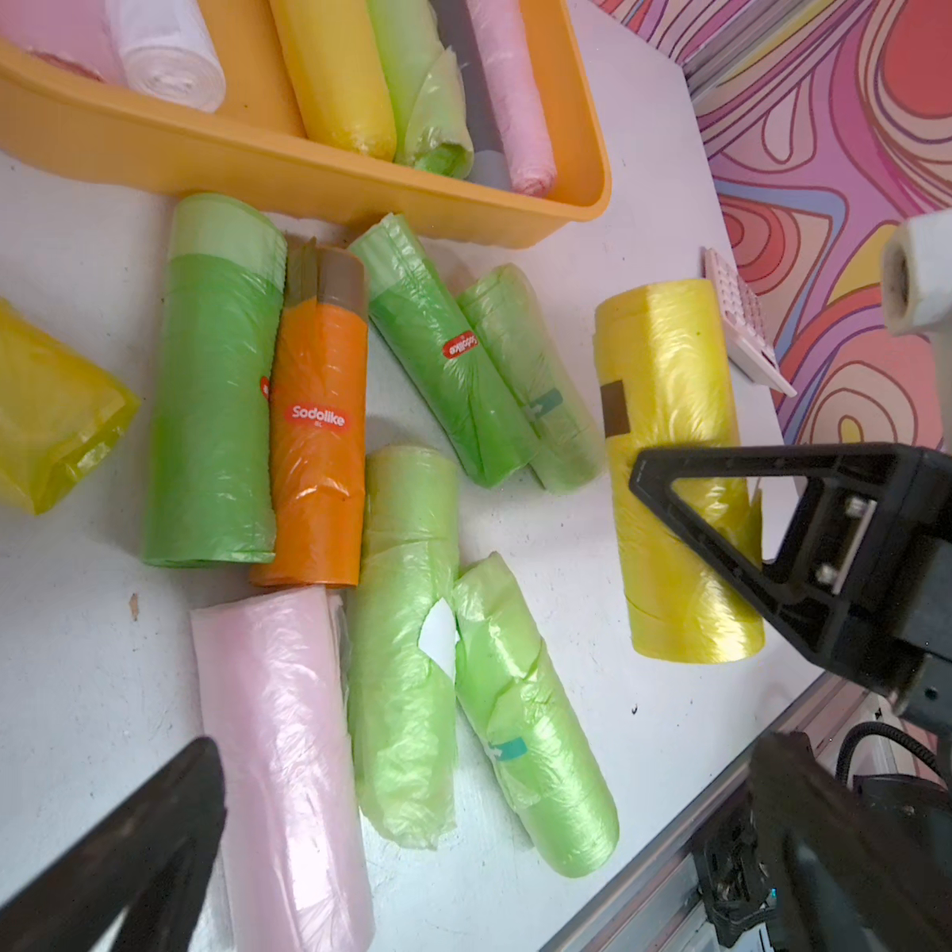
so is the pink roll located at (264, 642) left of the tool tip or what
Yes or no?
yes
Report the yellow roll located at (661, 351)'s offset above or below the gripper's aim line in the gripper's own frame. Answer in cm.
3.6 centimeters up
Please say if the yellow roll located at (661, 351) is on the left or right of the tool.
right
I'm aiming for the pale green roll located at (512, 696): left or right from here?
right
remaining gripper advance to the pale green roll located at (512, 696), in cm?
12.3 centimeters
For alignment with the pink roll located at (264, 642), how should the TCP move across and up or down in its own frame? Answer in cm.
7.9 centimeters left, then 5.3 centimeters down
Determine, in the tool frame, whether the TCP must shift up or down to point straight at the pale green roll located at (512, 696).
down
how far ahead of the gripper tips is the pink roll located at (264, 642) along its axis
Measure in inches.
3.3 inches
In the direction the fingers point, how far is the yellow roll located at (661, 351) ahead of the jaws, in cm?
12.7 centimeters
